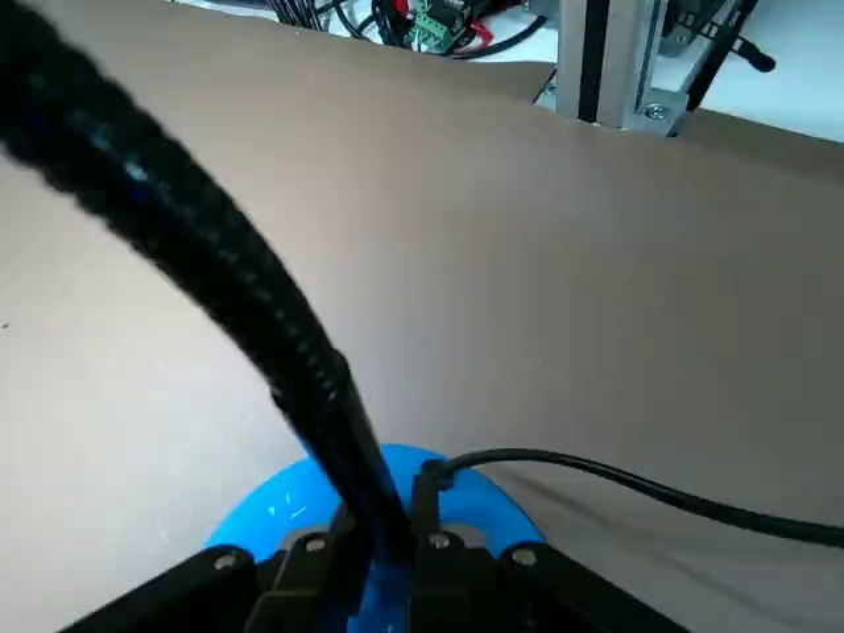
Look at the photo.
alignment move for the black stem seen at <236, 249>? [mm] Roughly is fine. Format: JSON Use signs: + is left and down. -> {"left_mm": 11, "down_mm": -73}
